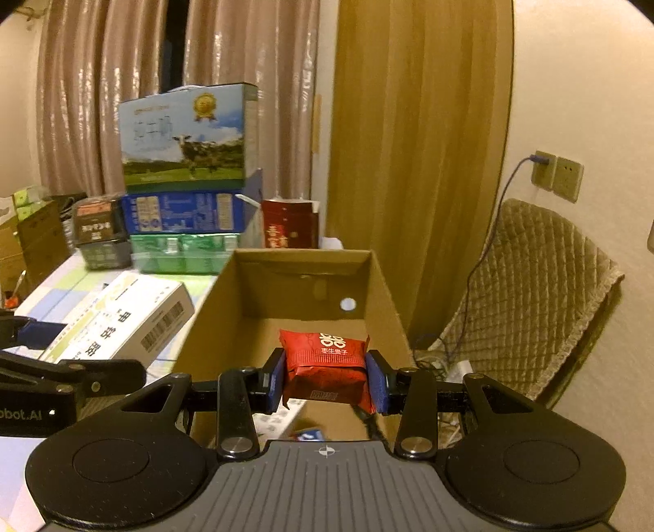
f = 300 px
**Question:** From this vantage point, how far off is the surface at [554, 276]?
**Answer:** 49.2 cm.

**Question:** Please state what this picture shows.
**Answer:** A robotic gripper is holding a small red packet in front of an open cardboard box, with various packaged goods on a table behind it.

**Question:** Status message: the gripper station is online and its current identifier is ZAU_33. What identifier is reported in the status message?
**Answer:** The reported identifier is ZAU_33.

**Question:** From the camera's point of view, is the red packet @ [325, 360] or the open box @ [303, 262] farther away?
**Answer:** The open box.

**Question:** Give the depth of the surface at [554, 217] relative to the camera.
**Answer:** 50.3 cm.

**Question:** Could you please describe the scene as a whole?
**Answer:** The scene is an indoor space in which a black gripper with blue-tipped fingers holds a small red packet near an open cardboard box. To the left, a table with a checkered cloth carries several boxes and containers, including one that depicts a cow on grassland. Shiny pinkish curtains, a wood-toned panel and a pale wall with an electrical outlet form the background.

